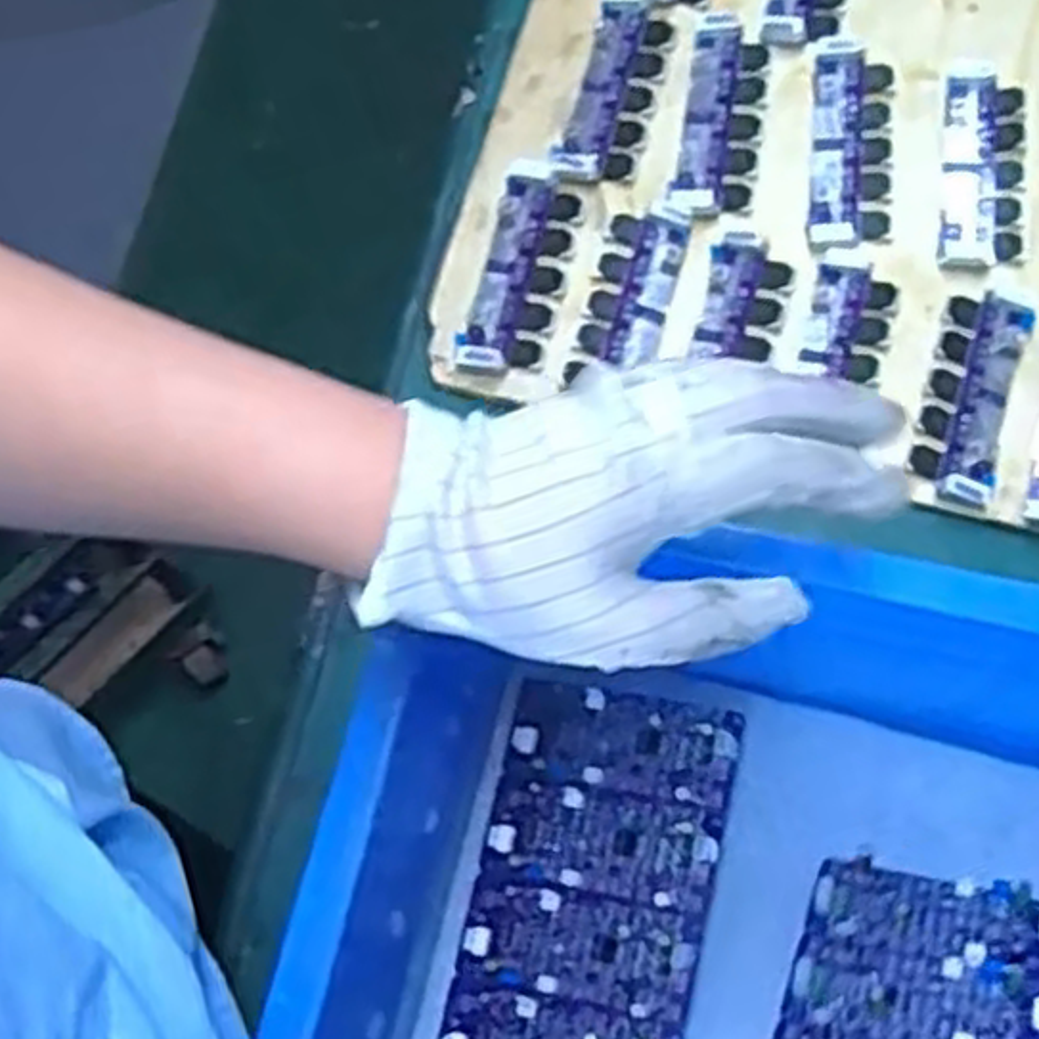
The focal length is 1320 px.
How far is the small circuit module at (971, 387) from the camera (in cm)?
70.1
